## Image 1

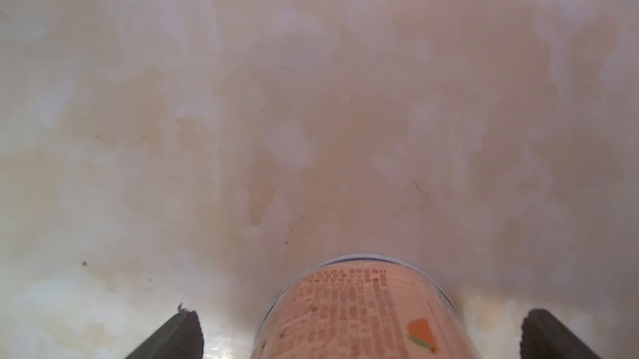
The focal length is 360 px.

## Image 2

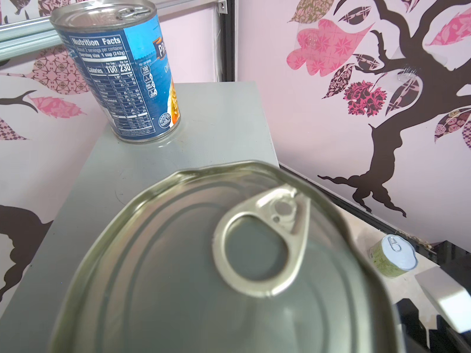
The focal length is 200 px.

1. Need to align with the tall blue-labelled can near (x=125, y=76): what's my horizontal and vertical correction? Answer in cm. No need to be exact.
left: 10; up: 8
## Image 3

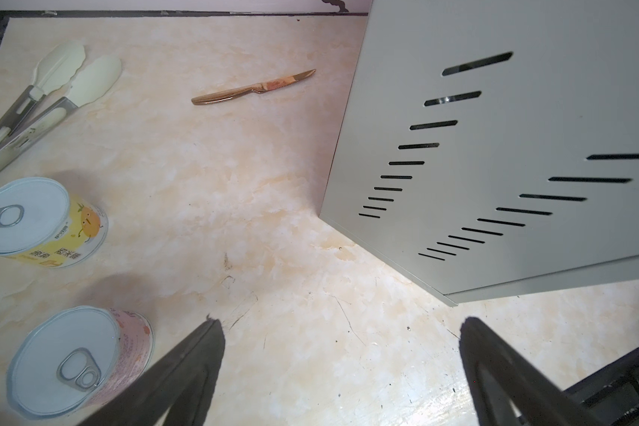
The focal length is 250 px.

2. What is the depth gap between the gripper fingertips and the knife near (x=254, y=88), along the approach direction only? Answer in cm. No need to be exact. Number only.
39
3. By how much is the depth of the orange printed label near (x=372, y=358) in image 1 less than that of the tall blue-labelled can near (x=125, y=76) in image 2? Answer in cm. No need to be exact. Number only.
10
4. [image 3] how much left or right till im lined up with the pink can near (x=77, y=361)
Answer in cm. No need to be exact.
left: 21
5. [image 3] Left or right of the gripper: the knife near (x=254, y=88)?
left
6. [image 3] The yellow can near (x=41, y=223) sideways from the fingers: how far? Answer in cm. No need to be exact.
left: 28
